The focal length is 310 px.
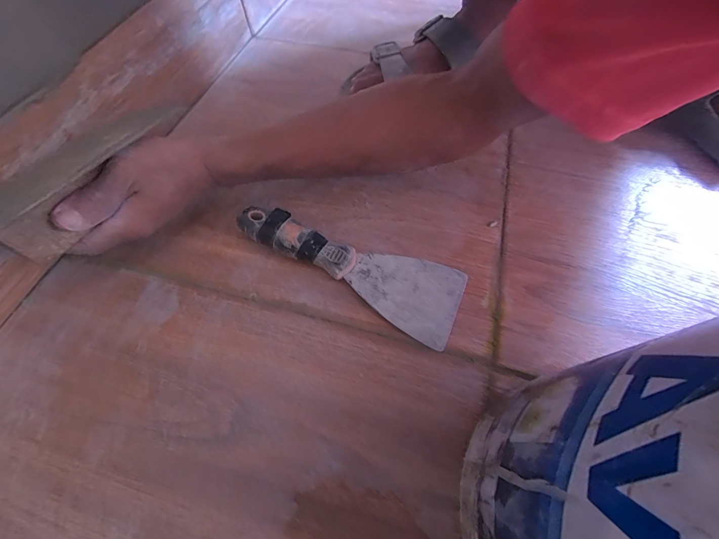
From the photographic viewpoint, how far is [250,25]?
1.483 feet

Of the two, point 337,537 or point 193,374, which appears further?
point 193,374

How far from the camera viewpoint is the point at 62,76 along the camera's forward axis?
0.821 feet

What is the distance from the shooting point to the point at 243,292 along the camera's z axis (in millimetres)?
266

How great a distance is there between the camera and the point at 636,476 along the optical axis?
0.08 meters

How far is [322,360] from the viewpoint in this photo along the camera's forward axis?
242 millimetres

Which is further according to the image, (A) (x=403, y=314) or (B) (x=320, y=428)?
(A) (x=403, y=314)

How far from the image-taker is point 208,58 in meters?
0.39

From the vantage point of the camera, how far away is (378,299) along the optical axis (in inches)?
10.10

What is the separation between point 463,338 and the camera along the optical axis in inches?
9.88

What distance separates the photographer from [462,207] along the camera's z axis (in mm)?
314

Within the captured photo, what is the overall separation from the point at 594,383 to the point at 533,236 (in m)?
0.20

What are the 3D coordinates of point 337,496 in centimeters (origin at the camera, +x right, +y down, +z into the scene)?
(-1.4, 14.5, 19.7)

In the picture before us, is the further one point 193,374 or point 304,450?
point 193,374

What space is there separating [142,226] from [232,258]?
71 millimetres

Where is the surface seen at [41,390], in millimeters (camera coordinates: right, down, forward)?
(-235, 89, 227)

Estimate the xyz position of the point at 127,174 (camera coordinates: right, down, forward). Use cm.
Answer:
(-16.9, -6.9, 22.5)

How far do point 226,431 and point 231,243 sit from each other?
0.16 m

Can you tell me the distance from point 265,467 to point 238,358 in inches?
3.08

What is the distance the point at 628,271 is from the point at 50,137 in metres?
0.50

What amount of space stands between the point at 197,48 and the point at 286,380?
402 millimetres
